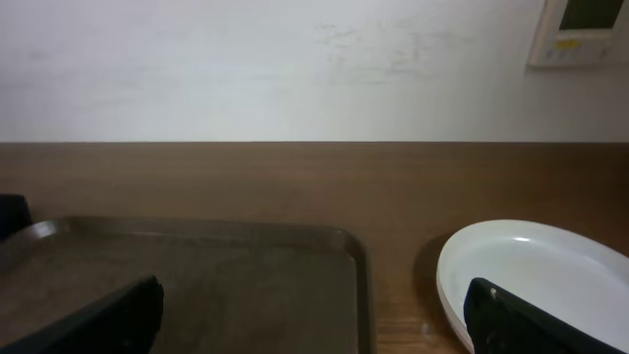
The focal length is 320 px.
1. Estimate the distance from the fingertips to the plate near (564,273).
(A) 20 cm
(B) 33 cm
(B)
